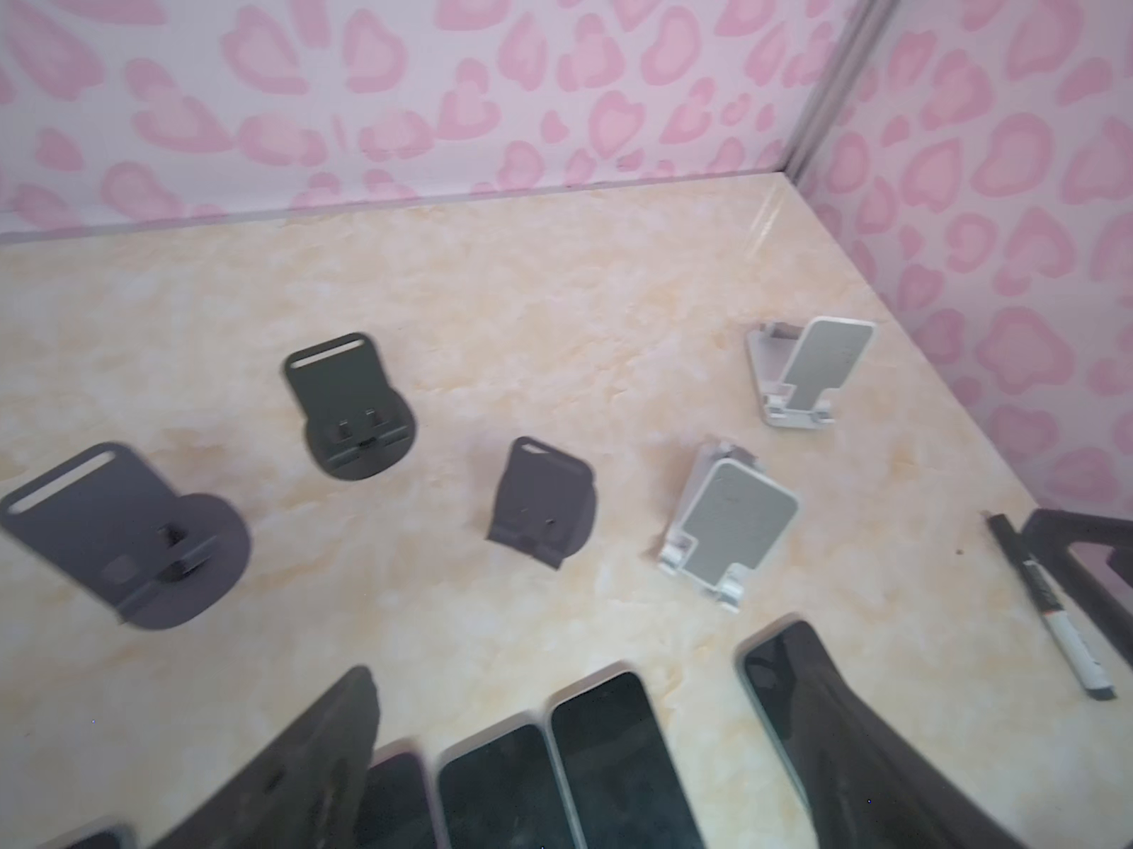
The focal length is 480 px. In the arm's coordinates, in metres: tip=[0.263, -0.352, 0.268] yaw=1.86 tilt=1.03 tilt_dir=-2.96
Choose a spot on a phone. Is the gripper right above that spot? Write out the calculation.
Phone: at (632, 809)
Going straight down, the gripper lands at: (507, 729)
Error right in the image ≈ 0.080 m
Error up in the image ≈ -0.039 m
Image right, in the arm's axes = (cos(yaw), sin(yaw)) = (cos(1.86), sin(1.86)) = (-0.285, 0.958)
Image up, in the arm's axes = (-sin(yaw), cos(yaw)) = (-0.958, -0.285)
Move = error right × image right + error up × image up = 0.080 × (-0.285, 0.958) + (-0.039) × (-0.958, -0.285) = (0.015, 0.088) m
Goal = tip + move = (0.263, -0.352) + (0.015, 0.088) = (0.278, -0.264) m
Length of the move = √(0.015² + 0.088²) = 0.089 m
Lined up (within 0.02 m)? 0.089 ≥ 0.02, so no
